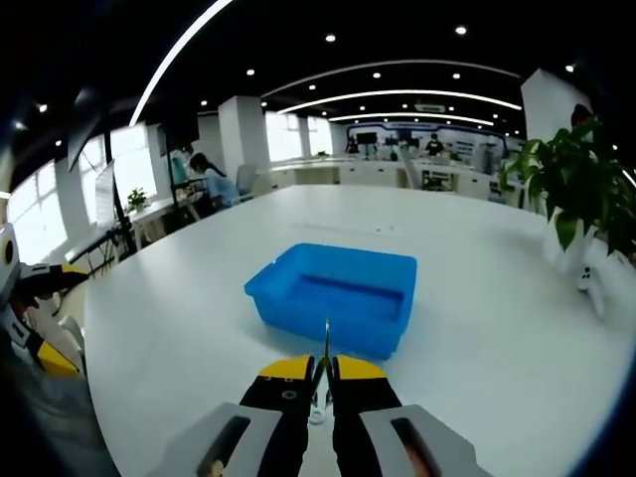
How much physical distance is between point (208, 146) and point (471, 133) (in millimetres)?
6256

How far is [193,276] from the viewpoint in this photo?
34.8cm

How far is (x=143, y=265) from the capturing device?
1.376ft

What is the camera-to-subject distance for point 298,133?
5.30 m

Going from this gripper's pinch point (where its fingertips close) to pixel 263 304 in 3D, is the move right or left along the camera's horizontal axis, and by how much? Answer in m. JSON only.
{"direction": "left", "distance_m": 0.064}

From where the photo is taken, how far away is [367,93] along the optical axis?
362.9cm

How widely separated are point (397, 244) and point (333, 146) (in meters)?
5.83

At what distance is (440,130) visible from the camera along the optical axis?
156.44 inches

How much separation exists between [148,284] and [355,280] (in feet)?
1.36

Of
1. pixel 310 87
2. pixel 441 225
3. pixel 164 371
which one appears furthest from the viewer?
pixel 310 87

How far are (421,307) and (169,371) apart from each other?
0.31 m

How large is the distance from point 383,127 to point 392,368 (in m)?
5.92

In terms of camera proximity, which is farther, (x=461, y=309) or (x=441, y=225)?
(x=441, y=225)

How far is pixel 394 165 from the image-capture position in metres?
2.27

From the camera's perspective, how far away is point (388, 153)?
15.940ft

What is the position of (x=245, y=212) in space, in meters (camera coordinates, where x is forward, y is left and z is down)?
(0.737, 0.277, -0.155)

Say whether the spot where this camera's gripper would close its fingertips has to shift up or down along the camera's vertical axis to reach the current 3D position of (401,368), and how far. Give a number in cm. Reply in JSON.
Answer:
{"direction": "down", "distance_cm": 4.4}

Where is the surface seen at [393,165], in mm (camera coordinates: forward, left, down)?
(2274, -875, -1066)

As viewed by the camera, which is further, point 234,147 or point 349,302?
point 234,147

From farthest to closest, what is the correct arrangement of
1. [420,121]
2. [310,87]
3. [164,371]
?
[420,121] → [310,87] → [164,371]

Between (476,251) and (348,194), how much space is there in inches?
22.38

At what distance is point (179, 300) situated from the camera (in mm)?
283

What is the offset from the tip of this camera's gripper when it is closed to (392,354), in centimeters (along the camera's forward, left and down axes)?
(5.4, -6.6, 3.6)

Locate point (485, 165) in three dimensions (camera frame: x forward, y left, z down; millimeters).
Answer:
(2055, -2290, -1227)

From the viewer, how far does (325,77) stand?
10.013 feet

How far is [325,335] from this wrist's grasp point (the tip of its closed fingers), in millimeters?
71

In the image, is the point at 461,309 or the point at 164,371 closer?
the point at 164,371
